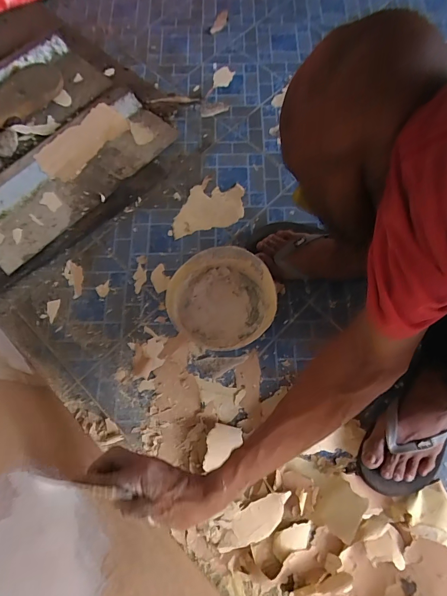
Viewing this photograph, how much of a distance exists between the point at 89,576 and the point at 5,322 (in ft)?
1.607

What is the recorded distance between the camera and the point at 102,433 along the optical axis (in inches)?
22.90

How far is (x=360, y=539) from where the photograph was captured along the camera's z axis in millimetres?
510

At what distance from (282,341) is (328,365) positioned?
0.834ft

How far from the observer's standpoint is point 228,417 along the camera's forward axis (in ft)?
1.943

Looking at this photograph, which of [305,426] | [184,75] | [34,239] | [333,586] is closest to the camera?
[305,426]

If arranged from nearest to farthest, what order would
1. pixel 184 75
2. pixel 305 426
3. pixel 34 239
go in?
pixel 305 426 → pixel 34 239 → pixel 184 75

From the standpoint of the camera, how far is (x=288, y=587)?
0.513 meters

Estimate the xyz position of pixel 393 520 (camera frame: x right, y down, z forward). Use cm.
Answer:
(25.9, 33.9, 52.6)

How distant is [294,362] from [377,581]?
1.109 ft

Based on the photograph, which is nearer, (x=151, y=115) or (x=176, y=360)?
(x=176, y=360)

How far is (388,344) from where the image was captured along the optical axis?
0.347 metres

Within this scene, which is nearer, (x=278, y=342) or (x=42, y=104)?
(x=278, y=342)

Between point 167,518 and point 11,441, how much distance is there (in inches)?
7.55

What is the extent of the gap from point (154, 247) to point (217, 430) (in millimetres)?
375

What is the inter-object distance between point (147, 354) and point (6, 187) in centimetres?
46.9

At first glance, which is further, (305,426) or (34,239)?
(34,239)

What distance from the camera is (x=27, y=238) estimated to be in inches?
27.63

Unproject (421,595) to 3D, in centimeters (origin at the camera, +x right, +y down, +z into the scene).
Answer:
(28.2, 42.4, 49.1)

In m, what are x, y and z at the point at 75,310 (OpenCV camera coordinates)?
(-0.283, 0.024, 0.659)

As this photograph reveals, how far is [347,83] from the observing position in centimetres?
24.1

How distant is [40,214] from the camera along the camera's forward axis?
722 millimetres

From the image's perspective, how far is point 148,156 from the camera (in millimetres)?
770
